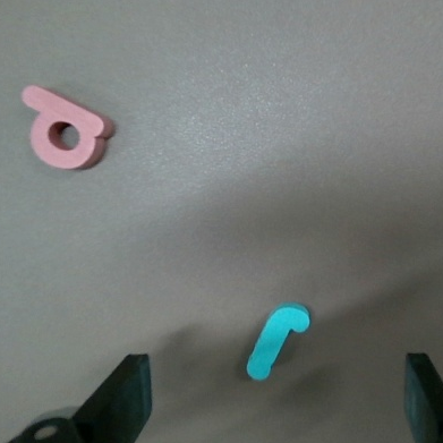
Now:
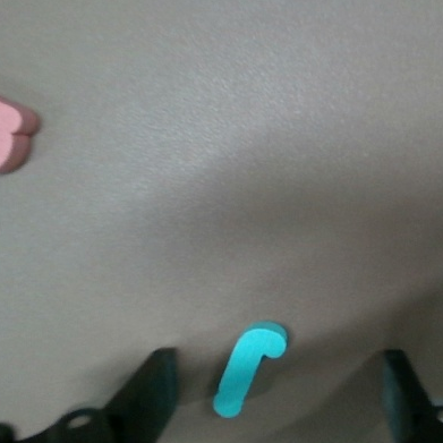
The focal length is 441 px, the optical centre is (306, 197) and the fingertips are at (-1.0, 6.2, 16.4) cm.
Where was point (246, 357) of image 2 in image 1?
[276, 331]
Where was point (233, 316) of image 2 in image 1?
[265, 298]
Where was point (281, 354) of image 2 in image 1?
[305, 329]
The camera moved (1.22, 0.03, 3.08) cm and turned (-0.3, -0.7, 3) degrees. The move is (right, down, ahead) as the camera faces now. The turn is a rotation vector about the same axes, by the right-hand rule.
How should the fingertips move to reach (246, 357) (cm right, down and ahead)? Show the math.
In image 1: (276, 331)
Lens distortion: small
Corrected for the turn = (276, 331) rotated by (0.3, 0.7, -3) degrees = (288, 330)
Shift in x = 288 − 246 = 42 px
Pixels from centre = 288 − 306 = -18 px
Depth = (focal length × move right − pixels from centre × move ahead) / shift = (441 × 1.22 − (-18) × 3.08) / 42 = (538.02 − (-55.44)) / 42 = 593.46 / 42 = 14.1 cm
Right of the camera = (x − centre x) × depth / focal length = (246 − 306) × 14.1 / 441 = -1.9 cm
Down from the camera = (y − centre y) × depth / focal length = (357 − 197) × 14.1 / 441 = 5.1 cm
Offset = (right, down, depth) − fingertips = (-1.9, 5.1, 14.1) − (-1.0, 6.2, 16.4) = (-0.9, -1.1, -2.3) cm
Would the fingertips close on that exact spot? maybe
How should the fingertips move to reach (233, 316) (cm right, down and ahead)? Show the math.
In image 1: (265, 298)
Lens distortion: small
Corrected for the turn = (265, 298) rotated by (0.3, 0.7, -3) degrees = (276, 297)
Shift in x = 276 − 233 = 43 px
Pixels from centre = 276 − 306 = -30 px
Depth = (focal length × move right − pixels from centre × move ahead) / shift = (441 × 1.22 − (-30) × 3.08) / 43 = (538.02 − (-92.4)) / 43 = 630.42 / 43 = 14.7 cm
Right of the camera = (x − centre x) × depth / focal length = (233 − 306) × 14.7 / 441 = -2.4 cm
Down from the camera = (y − centre y) × depth / focal length = (316 − 197) × 14.7 / 441 = 4.0 cm
Offset = (right, down, depth) − fingertips = (-2.4, 4.0, 14.7) − (-1.0, 6.2, 16.4) = (-1.4, -2.2, -1.7) cm
Would the fingertips close on that exact spot? no
